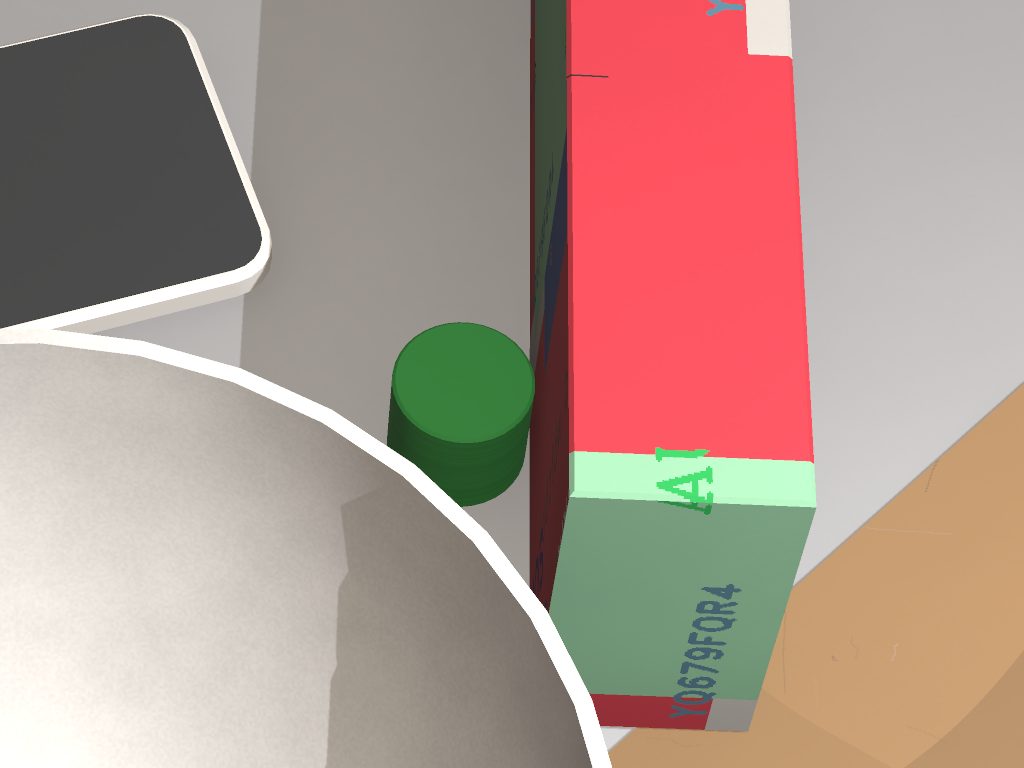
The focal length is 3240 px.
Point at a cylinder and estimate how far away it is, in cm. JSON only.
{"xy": [462, 409], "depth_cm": 60.6}
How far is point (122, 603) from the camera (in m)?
0.572
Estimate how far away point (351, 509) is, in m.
0.545
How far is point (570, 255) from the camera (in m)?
0.553
